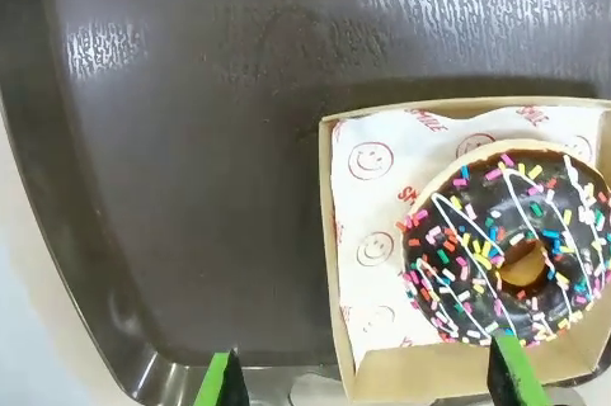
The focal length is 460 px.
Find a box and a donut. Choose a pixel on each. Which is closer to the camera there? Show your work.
Box: at (419, 373), depth ≈ 22.3 cm
Donut: at (516, 202), depth ≈ 16.0 cm
Depths: 16.0 < 22.3
Closer: donut
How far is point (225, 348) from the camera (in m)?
0.245
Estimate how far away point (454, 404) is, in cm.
23.9
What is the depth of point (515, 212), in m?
0.161
